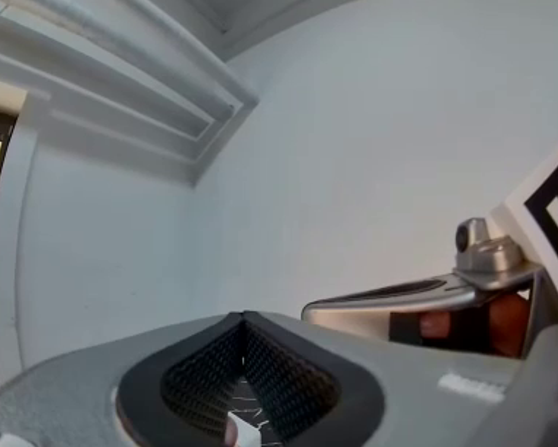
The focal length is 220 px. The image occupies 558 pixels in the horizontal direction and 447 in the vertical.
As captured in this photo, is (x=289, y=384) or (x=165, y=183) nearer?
(x=289, y=384)

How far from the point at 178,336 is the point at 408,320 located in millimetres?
102

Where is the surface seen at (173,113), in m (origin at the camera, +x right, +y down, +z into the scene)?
(-0.664, -0.704, 1.198)

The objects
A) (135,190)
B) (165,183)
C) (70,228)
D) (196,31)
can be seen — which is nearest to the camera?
(70,228)

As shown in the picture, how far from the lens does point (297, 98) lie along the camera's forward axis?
108.0 centimetres

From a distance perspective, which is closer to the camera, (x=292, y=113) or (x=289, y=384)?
(x=289, y=384)

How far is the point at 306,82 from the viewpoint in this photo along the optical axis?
1.066 metres

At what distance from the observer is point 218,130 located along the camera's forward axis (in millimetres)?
1343

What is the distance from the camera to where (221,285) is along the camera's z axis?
1.180m

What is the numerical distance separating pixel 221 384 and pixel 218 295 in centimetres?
119.6

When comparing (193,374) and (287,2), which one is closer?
(193,374)

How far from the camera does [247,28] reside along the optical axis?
4.590ft

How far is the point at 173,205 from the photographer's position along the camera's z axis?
123.0 cm

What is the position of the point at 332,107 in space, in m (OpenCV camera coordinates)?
(0.270, -0.556, 0.983)

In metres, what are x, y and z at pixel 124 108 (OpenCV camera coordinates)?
(-0.851, -0.641, 0.954)

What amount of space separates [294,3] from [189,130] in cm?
126.0

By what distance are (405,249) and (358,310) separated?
0.810m

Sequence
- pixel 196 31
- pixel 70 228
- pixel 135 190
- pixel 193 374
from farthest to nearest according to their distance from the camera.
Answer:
pixel 196 31 > pixel 135 190 > pixel 70 228 > pixel 193 374

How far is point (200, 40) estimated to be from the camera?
1385 mm

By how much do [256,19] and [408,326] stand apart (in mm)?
2136

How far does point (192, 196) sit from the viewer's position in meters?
1.367

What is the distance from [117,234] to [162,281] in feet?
1.201

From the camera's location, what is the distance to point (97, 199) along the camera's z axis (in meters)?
0.827
